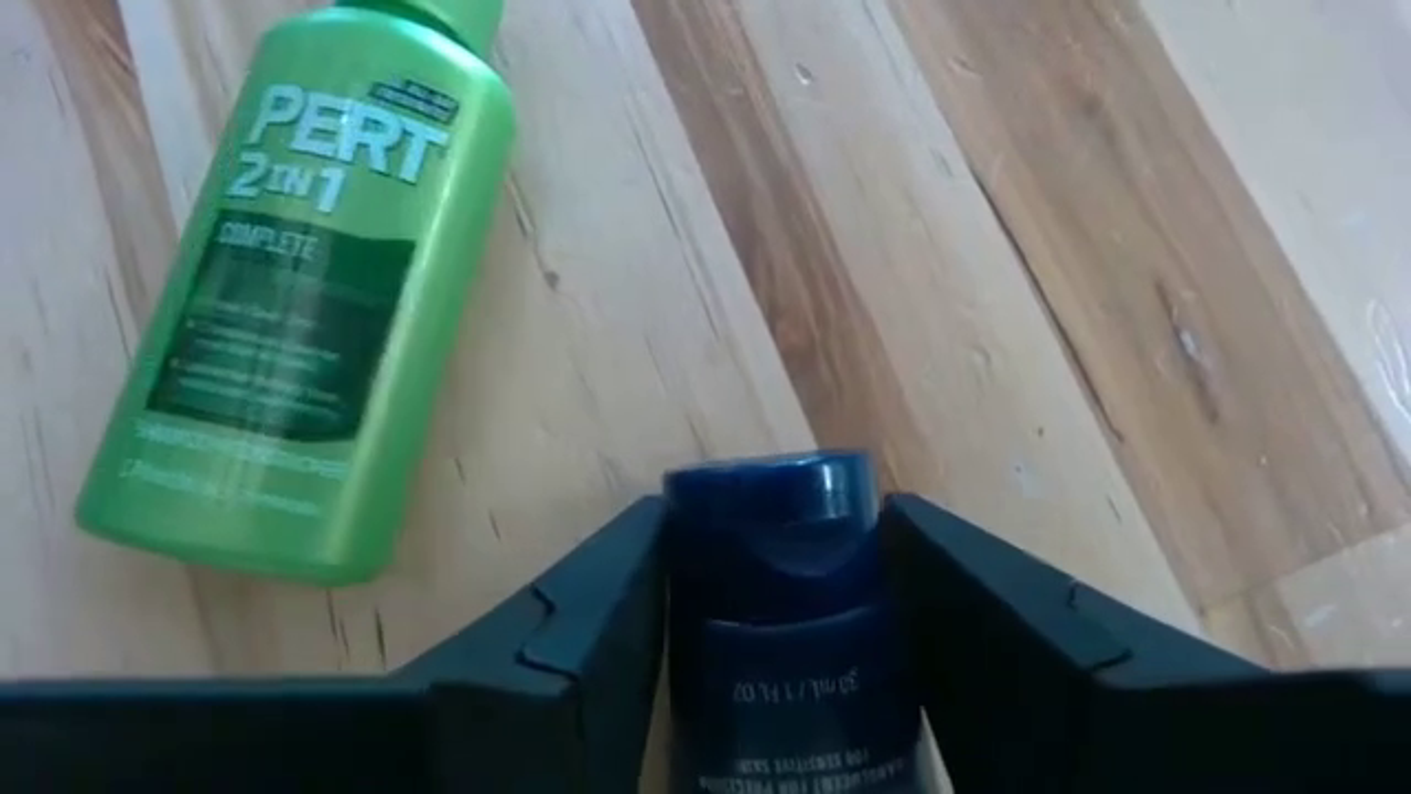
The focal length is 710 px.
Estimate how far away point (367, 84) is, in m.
0.095
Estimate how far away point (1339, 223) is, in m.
0.118
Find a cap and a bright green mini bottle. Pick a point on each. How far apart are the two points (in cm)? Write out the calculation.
Cap: pixel (772, 517), depth ≈ 8.4 cm
Bright green mini bottle: pixel (252, 473), depth ≈ 8.5 cm
Difference across the image ≈ 6.2 cm
Depth difference = 8.5 - 8.4 = 0.1 cm
Distance = √(difference across the image² + depth difference²) = √(6.2² + 0.1²) = 6.2 cm
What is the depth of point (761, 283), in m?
0.114
